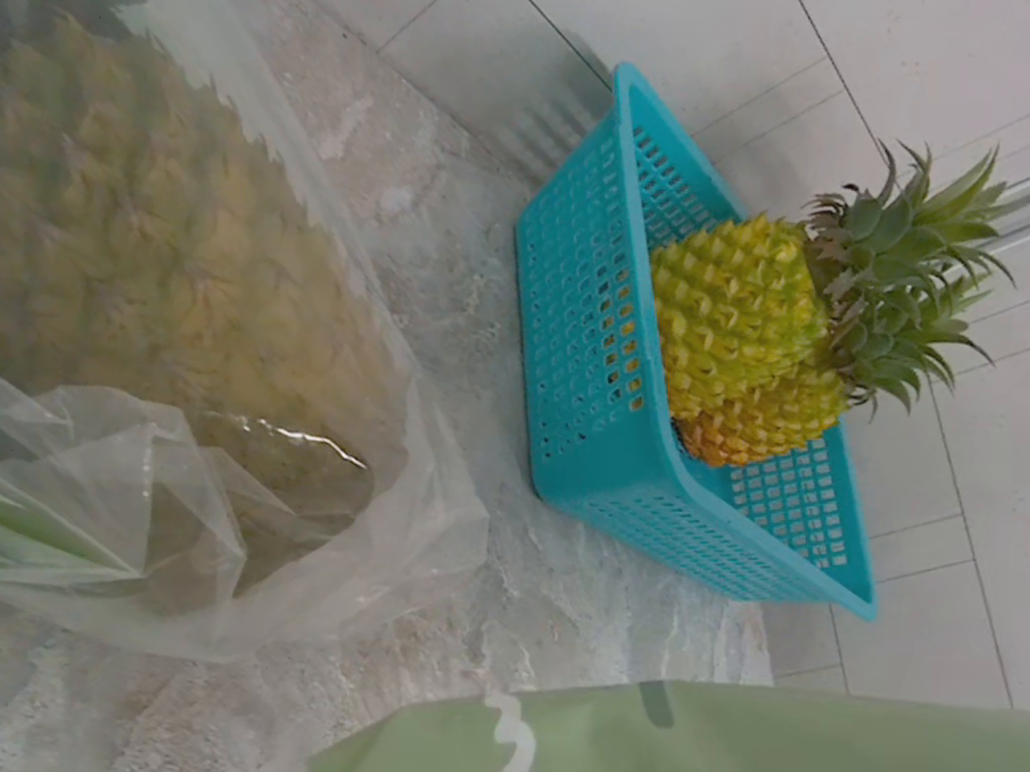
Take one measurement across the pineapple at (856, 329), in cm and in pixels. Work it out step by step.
Real size ≈ 22.5 cm
Edge pixels: (766, 458), (963, 177)
Apparent size = √((963 - 766)² + (458 - 177)²) = 343 px
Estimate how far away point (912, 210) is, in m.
0.512
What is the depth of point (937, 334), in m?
0.598
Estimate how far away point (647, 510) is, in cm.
49.4
